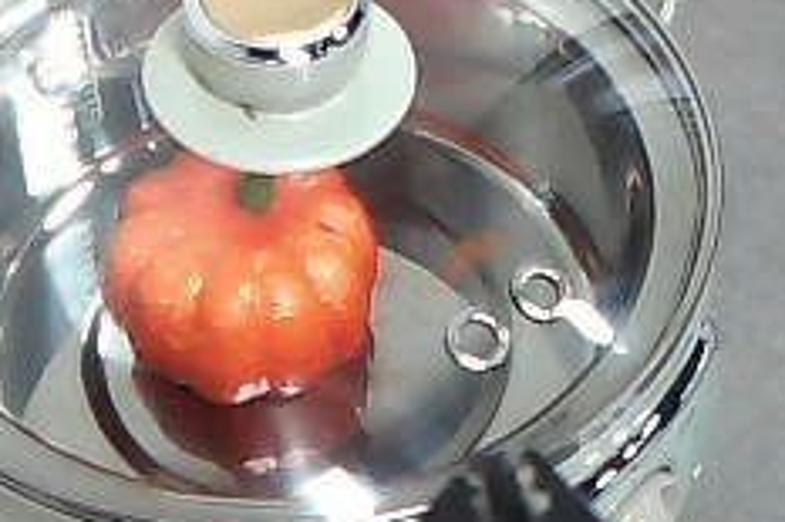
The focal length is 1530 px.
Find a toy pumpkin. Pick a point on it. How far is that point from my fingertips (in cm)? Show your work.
Where the fingertips would meet: at (505, 502), depth ≈ 13.3 cm
Toy pumpkin: at (247, 284), depth ≈ 43.3 cm
Ahead = object depth - fingertip depth = 43.3 - 13.3 = 30.0 cm
Right of the fingertips ≈ -7.3 cm
Down from the fingertips ≈ -0.1 cm
Distance = √(ahead² + right² + down²) = √(30.0² + (-7.3)² + (-0.1)²) = 30.9 cm
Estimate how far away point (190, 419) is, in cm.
47.4
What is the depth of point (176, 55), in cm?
39.6
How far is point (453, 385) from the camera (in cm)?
51.6
